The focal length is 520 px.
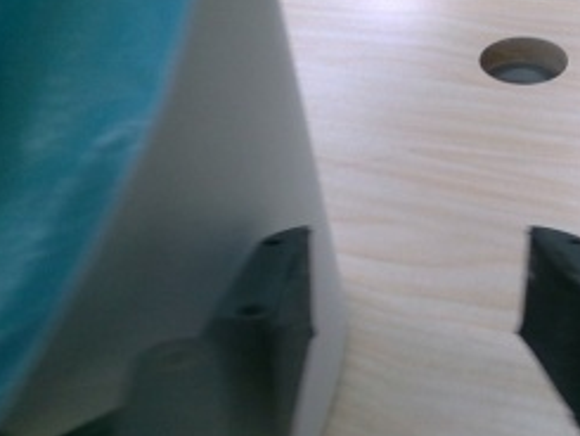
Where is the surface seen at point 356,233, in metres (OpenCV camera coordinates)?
(0.030, 0.007, 0.226)

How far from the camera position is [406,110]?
0.900 ft

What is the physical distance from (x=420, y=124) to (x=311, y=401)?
15.9 centimetres

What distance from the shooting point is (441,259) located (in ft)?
0.68

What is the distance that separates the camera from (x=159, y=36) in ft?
0.26

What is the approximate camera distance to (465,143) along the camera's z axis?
248 mm

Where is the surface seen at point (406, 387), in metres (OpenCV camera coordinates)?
(0.041, 0.060, 0.175)

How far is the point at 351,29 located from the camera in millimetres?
342

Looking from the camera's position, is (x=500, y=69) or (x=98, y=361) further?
(x=500, y=69)

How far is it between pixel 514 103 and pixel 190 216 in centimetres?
22.4

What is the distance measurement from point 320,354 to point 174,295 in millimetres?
91

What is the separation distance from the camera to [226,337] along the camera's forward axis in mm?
75

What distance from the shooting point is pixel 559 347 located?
0.266 feet

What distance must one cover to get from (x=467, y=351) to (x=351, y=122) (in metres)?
0.14

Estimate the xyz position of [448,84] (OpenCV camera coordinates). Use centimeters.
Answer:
(9.0, -7.6, 28.2)

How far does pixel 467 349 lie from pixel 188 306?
0.12 m

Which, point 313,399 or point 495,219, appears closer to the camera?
point 313,399

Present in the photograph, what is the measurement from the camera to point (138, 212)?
0.273 feet

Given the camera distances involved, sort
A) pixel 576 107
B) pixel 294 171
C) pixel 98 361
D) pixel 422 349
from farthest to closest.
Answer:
1. pixel 576 107
2. pixel 422 349
3. pixel 294 171
4. pixel 98 361

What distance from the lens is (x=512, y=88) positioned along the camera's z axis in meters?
0.27

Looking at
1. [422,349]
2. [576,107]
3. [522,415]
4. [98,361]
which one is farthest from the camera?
[576,107]

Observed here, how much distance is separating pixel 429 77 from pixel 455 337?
0.17m

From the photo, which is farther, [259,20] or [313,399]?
[313,399]
